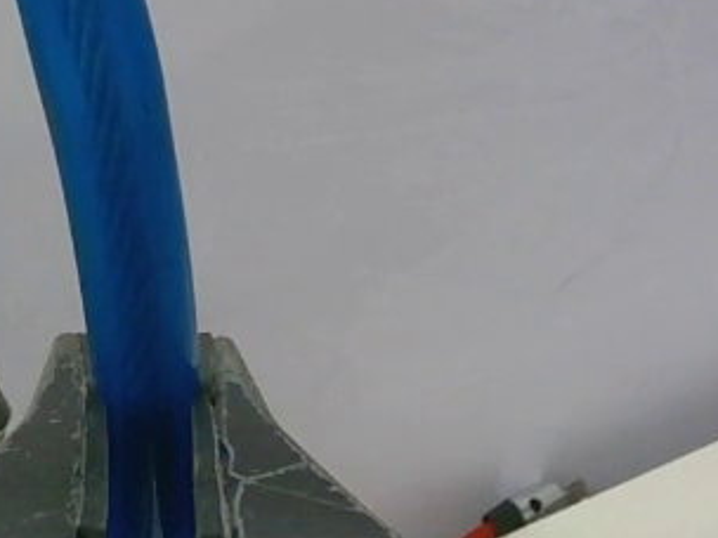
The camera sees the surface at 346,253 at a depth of 0.724 m.
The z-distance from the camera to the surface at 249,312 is 0.718 m.
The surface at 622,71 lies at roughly 0.740 m from the camera.
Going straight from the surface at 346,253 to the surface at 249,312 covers 0.079 m.
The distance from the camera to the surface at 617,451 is 0.806 m.
